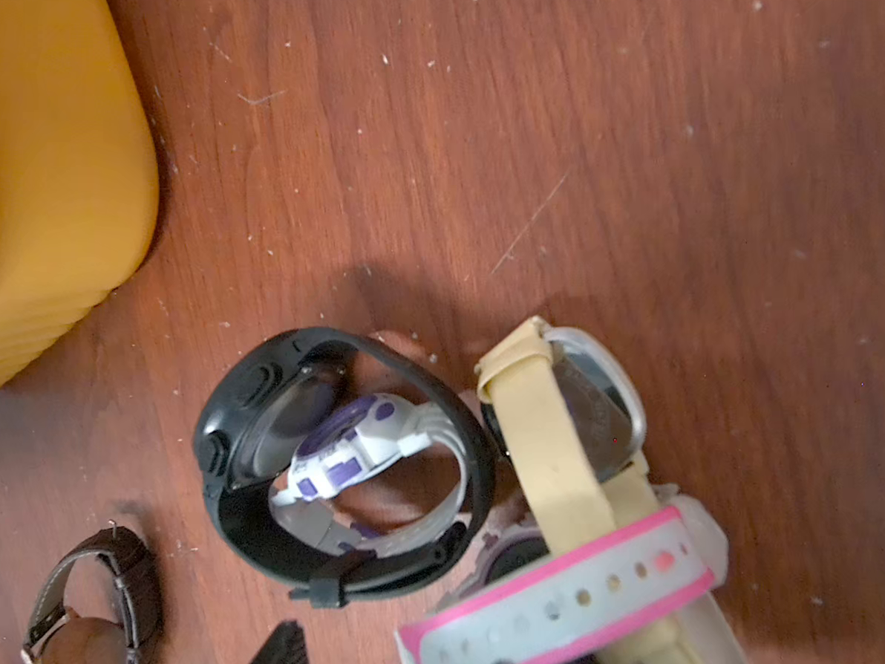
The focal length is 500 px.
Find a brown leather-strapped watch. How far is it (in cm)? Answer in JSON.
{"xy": [116, 544], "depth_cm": 20.9}
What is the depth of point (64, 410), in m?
0.23
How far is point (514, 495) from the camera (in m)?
0.13
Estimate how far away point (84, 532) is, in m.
0.24
